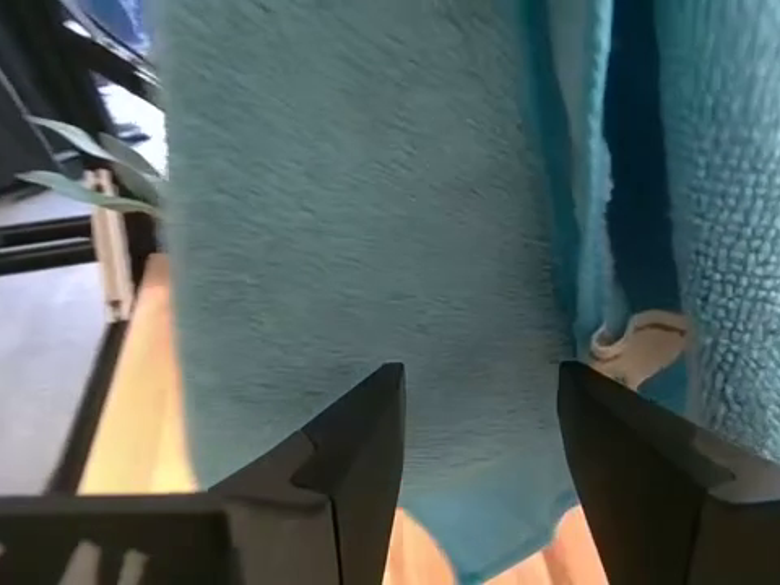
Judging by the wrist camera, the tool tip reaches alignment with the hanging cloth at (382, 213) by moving up.
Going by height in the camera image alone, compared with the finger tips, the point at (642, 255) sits higher.
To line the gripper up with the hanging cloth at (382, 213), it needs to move 0.9 in to the left.
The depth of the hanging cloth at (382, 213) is 4.7 in.
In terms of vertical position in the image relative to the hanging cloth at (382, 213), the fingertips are further down.
